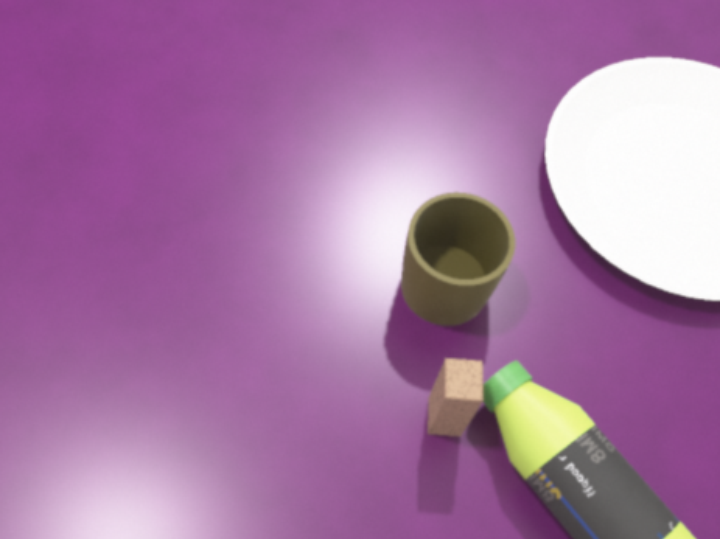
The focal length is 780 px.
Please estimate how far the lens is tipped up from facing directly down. About 29 deg
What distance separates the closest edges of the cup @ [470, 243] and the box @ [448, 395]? About 1.8 inches
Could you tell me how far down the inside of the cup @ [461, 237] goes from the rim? About 2.0 inches
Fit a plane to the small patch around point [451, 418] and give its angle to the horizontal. About 90 deg
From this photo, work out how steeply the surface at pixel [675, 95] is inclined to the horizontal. About 24 deg
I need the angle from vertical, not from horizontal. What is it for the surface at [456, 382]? About 90 deg
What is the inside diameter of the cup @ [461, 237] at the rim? About 2.1 inches
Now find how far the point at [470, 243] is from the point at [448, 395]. About 5.1 inches
